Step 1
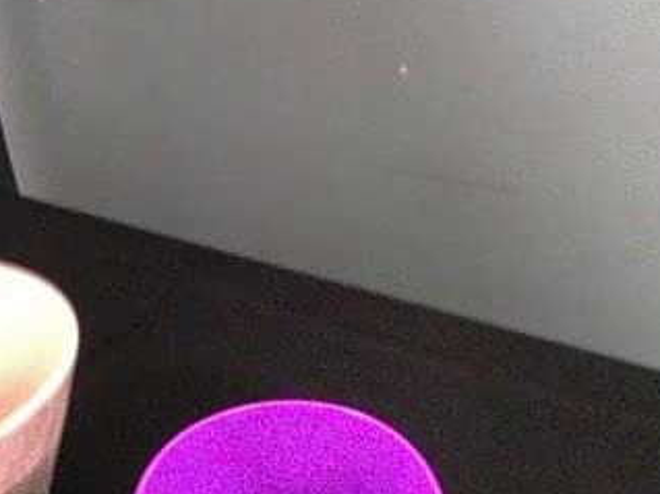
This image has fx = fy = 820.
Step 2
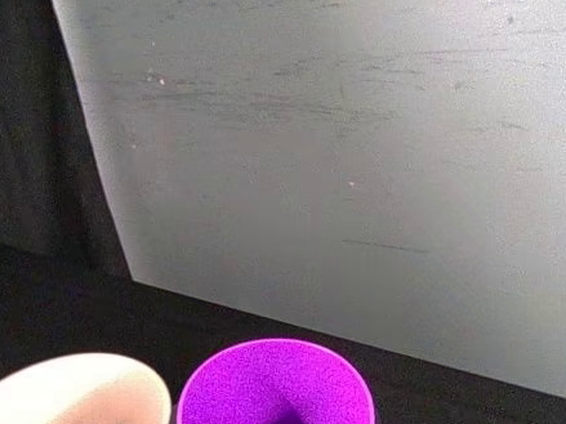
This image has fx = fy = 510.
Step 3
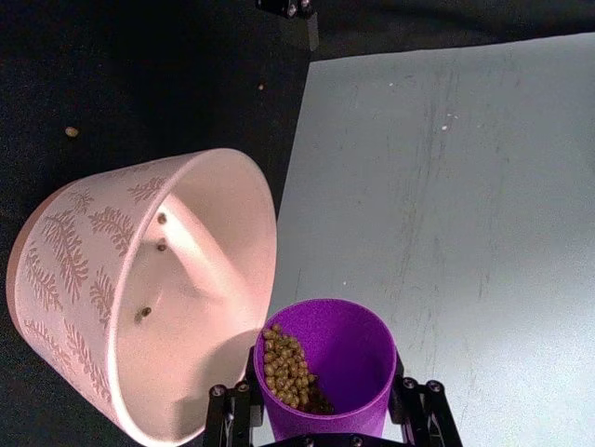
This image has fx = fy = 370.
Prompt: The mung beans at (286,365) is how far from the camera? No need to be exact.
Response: about 16 cm

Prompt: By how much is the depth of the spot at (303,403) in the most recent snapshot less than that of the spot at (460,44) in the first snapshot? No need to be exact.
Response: 52 cm

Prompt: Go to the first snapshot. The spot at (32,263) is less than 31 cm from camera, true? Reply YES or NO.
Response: NO

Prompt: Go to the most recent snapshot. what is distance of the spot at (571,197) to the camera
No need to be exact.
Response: about 62 cm

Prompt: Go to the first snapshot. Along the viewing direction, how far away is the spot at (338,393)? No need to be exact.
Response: about 37 cm

